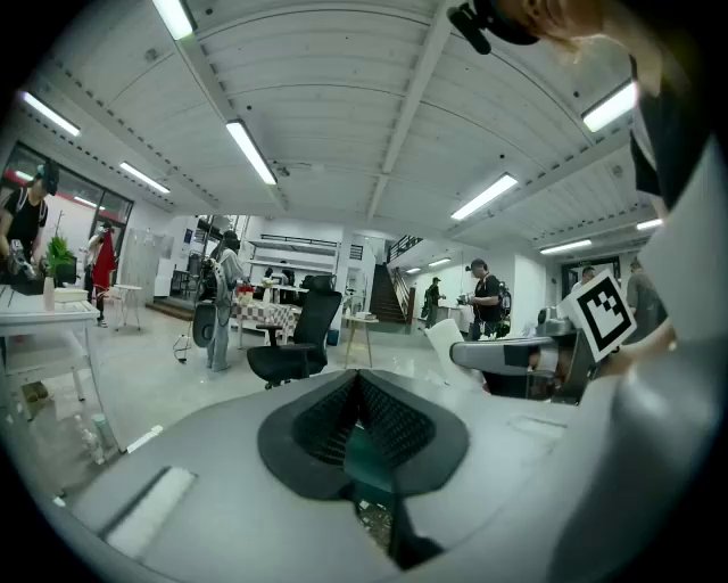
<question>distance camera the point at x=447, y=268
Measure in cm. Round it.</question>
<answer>Approximately 507 centimetres.</answer>
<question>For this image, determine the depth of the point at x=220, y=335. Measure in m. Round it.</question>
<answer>1.51 metres from the camera.</answer>
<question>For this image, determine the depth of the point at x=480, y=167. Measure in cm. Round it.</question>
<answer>It's about 170 centimetres away.</answer>
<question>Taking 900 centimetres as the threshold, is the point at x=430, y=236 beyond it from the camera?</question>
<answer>No.</answer>
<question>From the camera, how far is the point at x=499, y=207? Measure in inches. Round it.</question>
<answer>Close to 87 inches.</answer>
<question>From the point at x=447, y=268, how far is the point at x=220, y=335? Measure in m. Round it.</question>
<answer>Around 5.67 metres.</answer>
